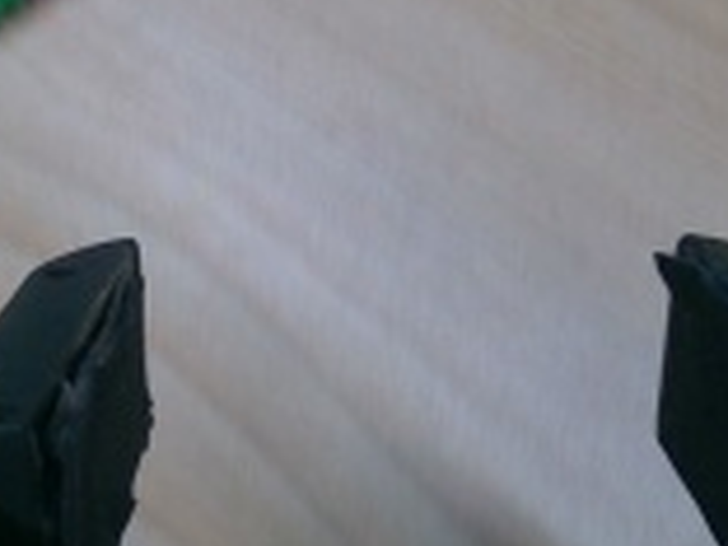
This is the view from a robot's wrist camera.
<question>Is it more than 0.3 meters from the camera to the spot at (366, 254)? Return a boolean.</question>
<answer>false</answer>
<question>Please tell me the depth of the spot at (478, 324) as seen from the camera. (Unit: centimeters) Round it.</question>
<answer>roughly 15 centimeters</answer>
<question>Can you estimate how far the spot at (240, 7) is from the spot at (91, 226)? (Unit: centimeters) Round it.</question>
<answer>roughly 5 centimeters</answer>
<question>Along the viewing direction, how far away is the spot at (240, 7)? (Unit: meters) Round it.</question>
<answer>roughly 0.18 meters</answer>
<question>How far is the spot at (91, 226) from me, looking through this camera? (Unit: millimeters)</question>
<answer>roughly 156 millimeters</answer>
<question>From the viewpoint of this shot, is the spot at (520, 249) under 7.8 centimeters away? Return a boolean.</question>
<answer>false</answer>
